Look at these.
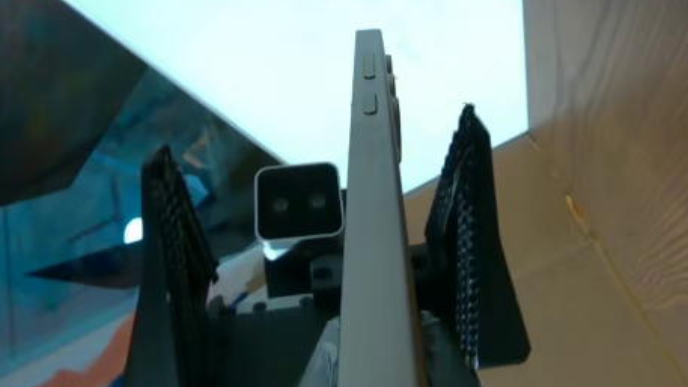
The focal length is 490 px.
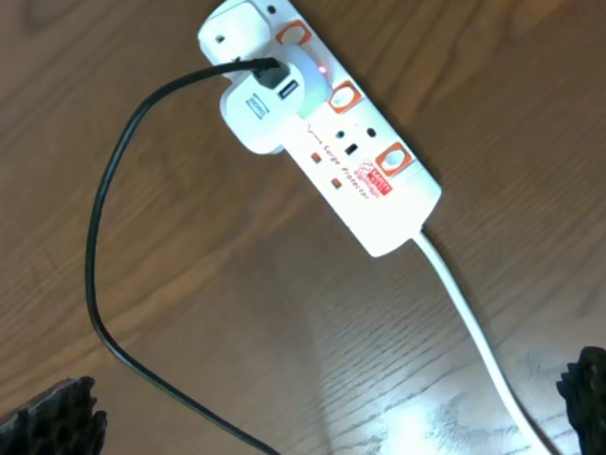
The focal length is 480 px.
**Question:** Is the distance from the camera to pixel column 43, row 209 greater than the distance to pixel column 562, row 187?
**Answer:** Yes

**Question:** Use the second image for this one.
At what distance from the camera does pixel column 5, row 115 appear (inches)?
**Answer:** 16.1 inches

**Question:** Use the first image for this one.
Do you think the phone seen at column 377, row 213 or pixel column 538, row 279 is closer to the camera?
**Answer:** The phone seen at column 377, row 213

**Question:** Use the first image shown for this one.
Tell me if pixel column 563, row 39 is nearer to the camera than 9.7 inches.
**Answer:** No

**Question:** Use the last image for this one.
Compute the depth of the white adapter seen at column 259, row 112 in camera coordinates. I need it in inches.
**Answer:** 11.9 inches

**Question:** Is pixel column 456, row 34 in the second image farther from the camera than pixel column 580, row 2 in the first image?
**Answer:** No

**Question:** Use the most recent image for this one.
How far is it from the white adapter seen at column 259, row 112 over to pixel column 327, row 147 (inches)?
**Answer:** 2.1 inches

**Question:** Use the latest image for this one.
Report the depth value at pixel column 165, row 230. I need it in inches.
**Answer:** 15.2 inches

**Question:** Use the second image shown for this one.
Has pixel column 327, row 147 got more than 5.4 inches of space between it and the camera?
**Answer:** Yes

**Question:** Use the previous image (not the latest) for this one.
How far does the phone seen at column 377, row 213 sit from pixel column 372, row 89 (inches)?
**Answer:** 2.1 inches

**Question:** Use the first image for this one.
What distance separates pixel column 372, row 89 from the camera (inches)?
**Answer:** 5.4 inches

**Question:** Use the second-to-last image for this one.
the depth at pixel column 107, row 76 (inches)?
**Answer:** 19.6 inches

